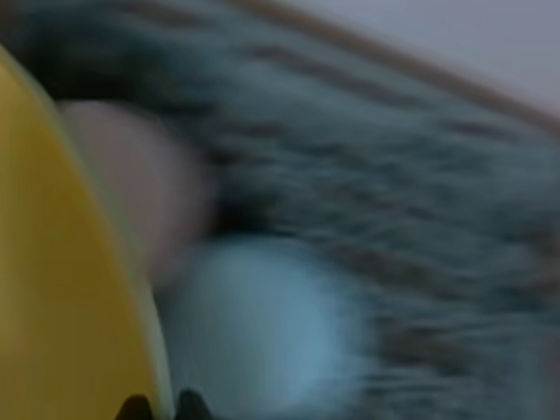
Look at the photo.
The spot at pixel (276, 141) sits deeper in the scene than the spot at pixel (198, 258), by 5.7 in.
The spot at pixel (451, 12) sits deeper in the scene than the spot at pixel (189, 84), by 4.1 in.
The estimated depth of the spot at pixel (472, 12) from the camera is 22.3 in.
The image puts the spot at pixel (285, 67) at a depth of 20.5 in.
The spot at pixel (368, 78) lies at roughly 22.5 in from the camera.
